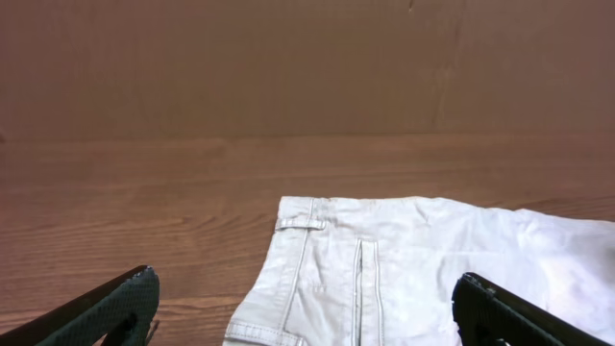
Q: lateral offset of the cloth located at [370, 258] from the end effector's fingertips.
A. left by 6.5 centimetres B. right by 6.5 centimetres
B
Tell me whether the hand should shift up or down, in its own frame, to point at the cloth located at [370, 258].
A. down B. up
A
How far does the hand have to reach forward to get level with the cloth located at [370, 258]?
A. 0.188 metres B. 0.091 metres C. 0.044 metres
A
